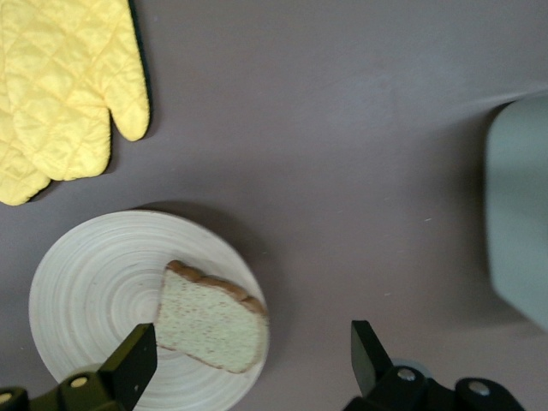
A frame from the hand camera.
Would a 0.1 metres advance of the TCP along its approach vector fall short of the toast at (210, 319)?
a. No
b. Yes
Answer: b. Yes
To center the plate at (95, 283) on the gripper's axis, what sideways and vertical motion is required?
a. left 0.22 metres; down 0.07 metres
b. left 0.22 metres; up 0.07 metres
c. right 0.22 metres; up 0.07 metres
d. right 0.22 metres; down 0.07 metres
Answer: a. left 0.22 metres; down 0.07 metres
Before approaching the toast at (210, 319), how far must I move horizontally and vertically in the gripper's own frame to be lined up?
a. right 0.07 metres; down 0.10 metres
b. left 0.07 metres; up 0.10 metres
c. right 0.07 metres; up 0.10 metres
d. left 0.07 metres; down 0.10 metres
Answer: d. left 0.07 metres; down 0.10 metres
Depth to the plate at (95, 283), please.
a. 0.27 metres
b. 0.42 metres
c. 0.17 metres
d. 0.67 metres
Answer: b. 0.42 metres
